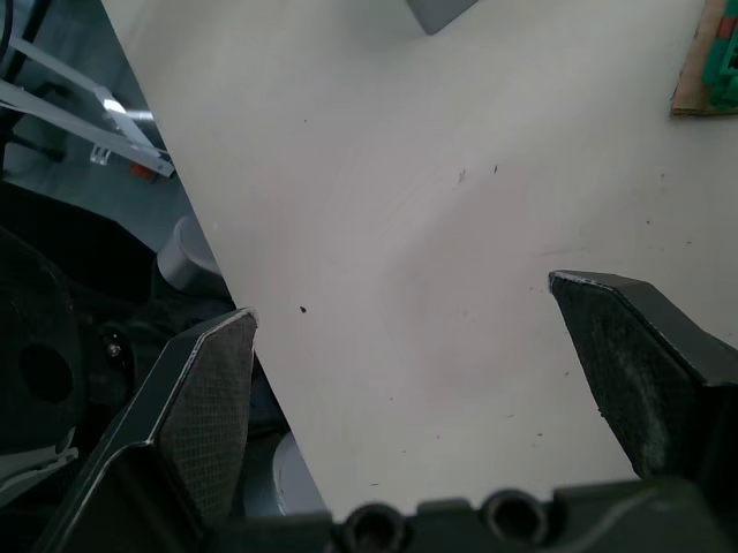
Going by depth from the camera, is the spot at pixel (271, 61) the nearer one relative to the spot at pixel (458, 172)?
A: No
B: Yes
A
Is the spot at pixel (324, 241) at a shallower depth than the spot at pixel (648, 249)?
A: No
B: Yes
A
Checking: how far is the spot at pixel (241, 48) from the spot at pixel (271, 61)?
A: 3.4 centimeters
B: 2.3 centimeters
A
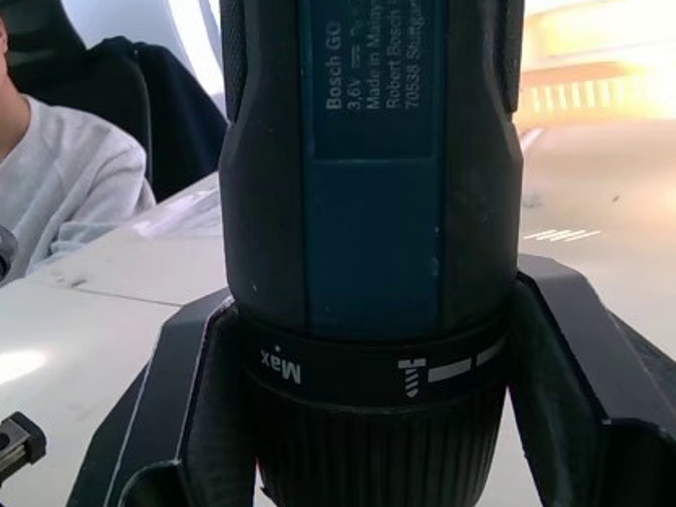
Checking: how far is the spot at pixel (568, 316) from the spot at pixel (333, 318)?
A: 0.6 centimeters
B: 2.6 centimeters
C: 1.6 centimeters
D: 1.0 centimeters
B
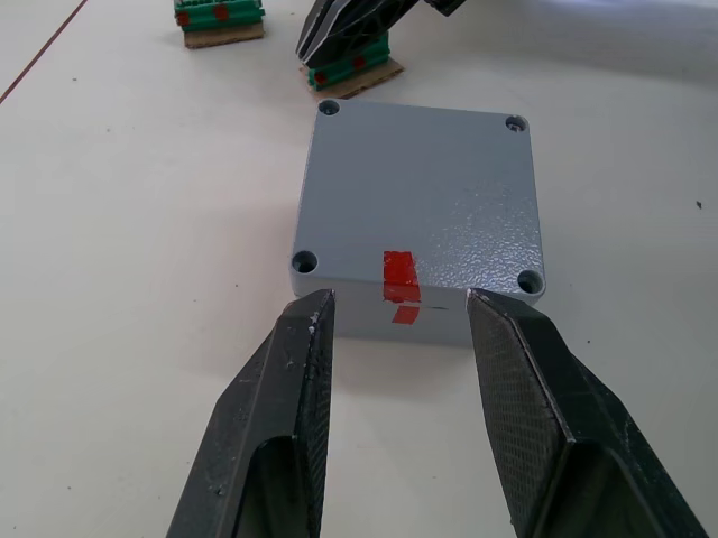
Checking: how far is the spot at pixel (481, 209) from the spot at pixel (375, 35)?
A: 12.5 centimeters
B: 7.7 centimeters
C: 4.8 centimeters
A
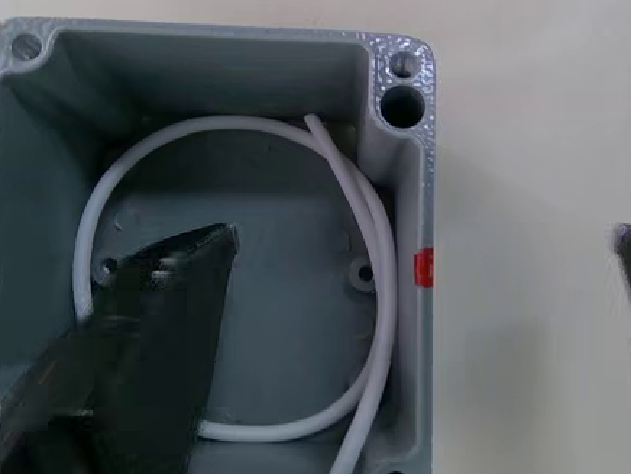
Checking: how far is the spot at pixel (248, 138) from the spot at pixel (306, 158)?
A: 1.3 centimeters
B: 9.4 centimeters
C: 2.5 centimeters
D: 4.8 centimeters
A
